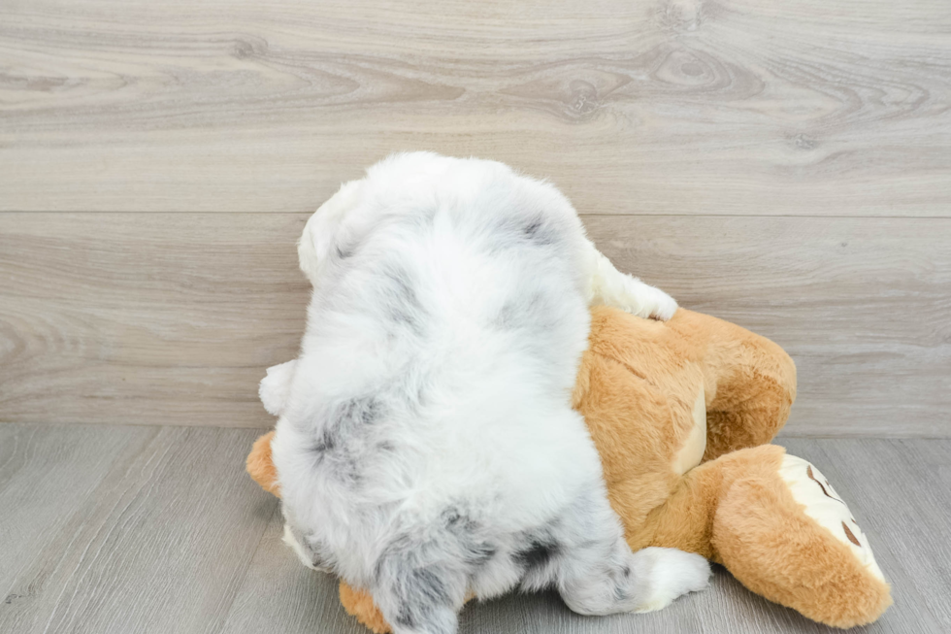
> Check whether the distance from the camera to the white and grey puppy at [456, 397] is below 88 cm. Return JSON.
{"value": true}
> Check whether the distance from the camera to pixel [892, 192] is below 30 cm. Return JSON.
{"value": false}
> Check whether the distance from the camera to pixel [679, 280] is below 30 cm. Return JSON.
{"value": false}
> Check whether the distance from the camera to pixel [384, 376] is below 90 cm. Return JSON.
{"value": true}
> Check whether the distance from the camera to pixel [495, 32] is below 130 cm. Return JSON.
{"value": true}
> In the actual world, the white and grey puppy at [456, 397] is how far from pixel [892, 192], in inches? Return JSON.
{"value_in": 14.7}
